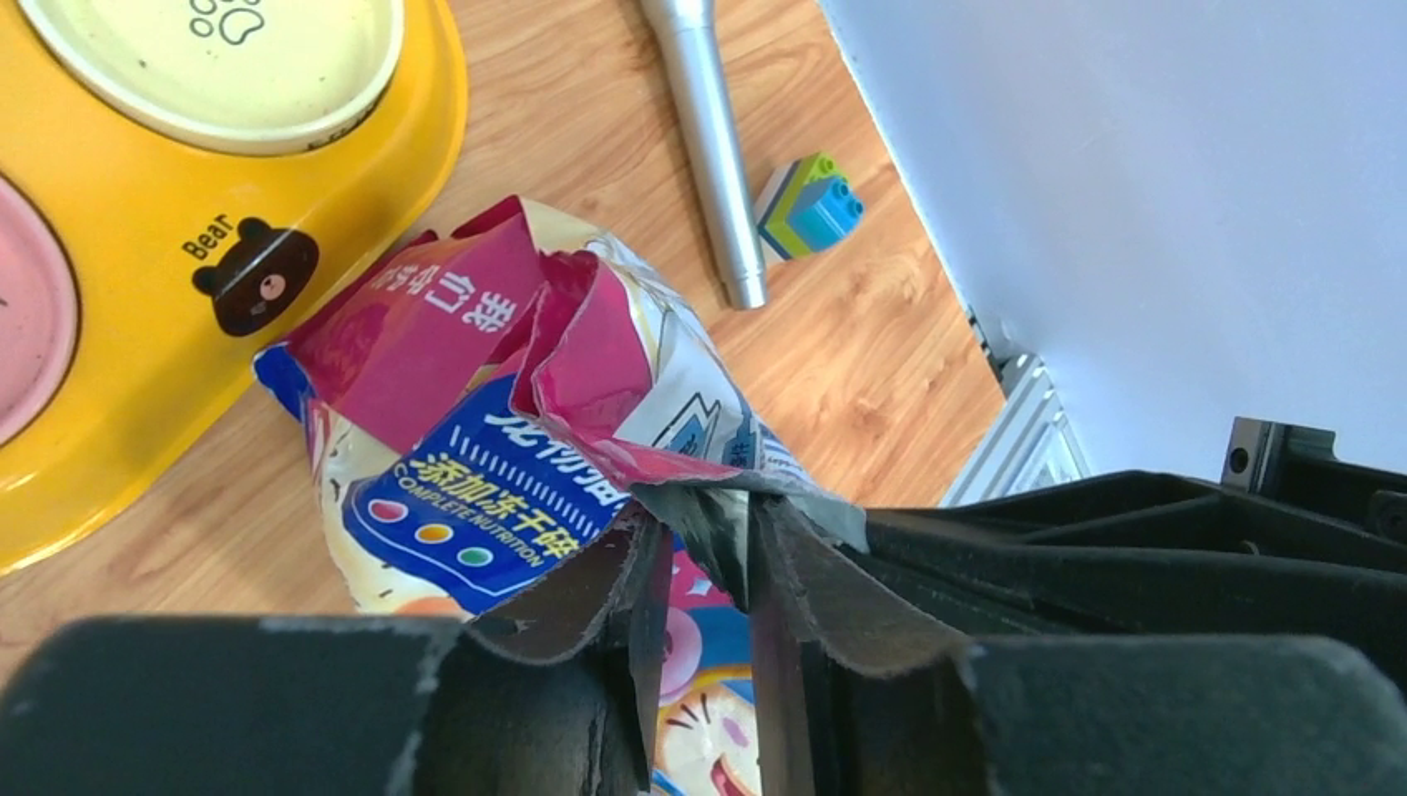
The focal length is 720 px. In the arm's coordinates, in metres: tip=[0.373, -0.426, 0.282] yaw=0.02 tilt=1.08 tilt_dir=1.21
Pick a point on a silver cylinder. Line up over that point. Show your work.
Silver cylinder: at (720, 183)
Going straight down, the gripper lands at: (545, 476)
Offset right in the picture ≈ 0.170 m
Offset up in the picture ≈ 0.180 m
Picture right, in the arm's axes = (cos(yaw), sin(yaw)) = (cos(0.02), sin(0.02)) = (1.000, 0.020)
Picture up, in the arm's axes = (-sin(yaw), cos(yaw)) = (-0.020, 1.000)
Move = offset right × picture right + offset up × picture up = 0.170 × (1.000, 0.020) + 0.180 × (-0.020, 1.000) = (0.166, 0.183) m
Goal = tip + move = (0.373, -0.426) + (0.166, 0.183) = (0.539, -0.243) m
Length of the move = √(0.166² + 0.183²) = 0.247 m
Lined up before moving (within 0.02 m)? 0.247 ≥ 0.02, so no
